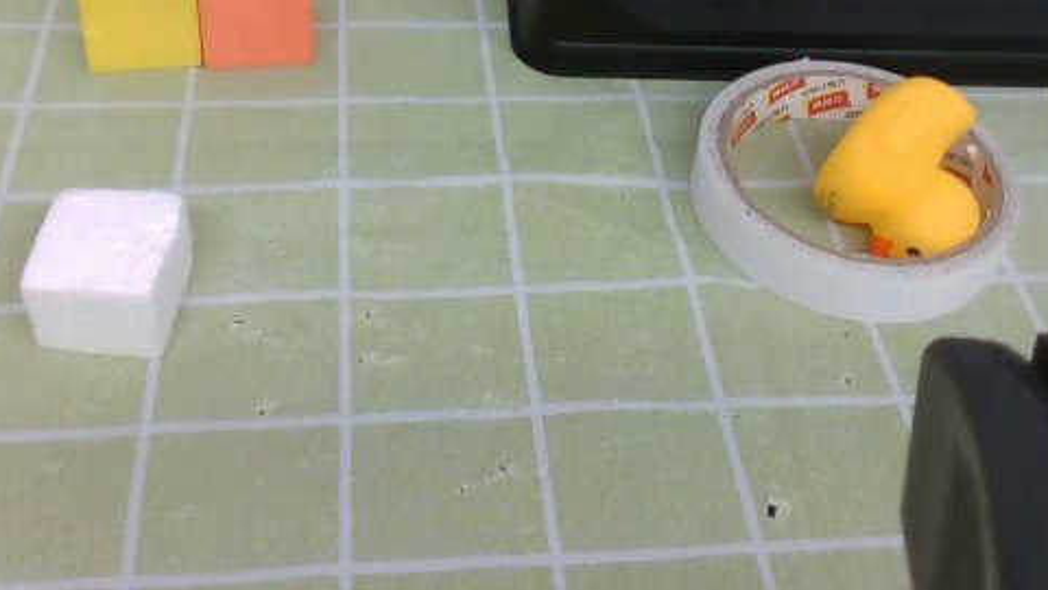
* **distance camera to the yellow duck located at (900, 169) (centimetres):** 38.8
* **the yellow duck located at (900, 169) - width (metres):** 0.045
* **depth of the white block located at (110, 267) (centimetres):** 34.2
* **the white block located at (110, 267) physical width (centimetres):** 4.4
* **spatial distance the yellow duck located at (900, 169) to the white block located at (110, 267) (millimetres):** 224
